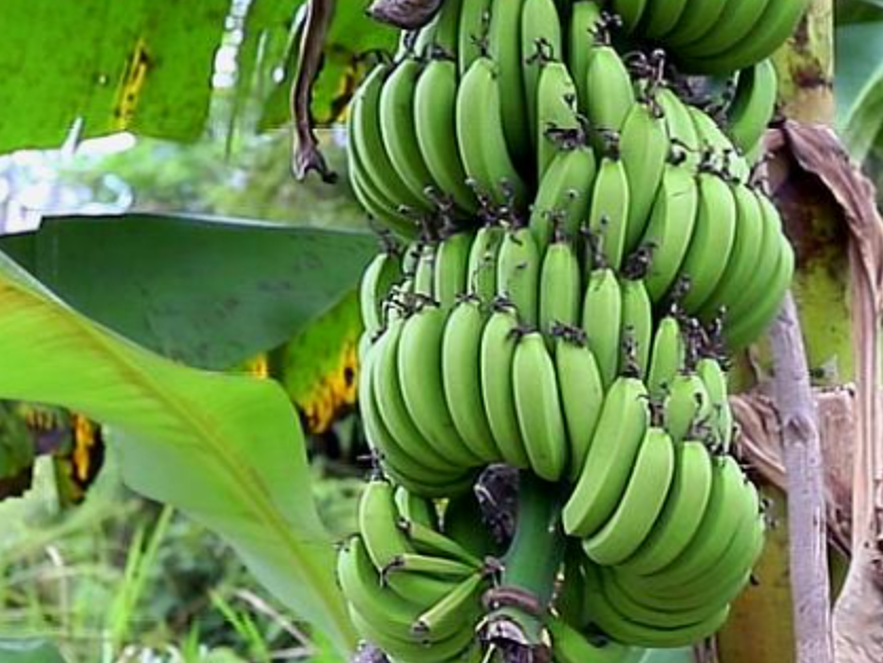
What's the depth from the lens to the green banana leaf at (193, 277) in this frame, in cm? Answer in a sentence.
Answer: The camera is separated from the green banana leaf at (193, 277) by 310.2 cm.
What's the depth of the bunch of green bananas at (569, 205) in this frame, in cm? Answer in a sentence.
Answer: The camera is separated from the bunch of green bananas at (569, 205) by 210.7 cm.
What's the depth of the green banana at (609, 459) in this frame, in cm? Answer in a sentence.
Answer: The camera is separated from the green banana at (609, 459) by 204.7 cm.
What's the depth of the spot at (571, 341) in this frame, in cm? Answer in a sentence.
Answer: The camera is separated from the spot at (571, 341) by 206.1 cm.
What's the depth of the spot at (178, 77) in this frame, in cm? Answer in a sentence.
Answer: The camera is separated from the spot at (178, 77) by 344.1 cm.
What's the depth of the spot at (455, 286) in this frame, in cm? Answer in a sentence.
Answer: The camera is separated from the spot at (455, 286) by 213.6 cm.
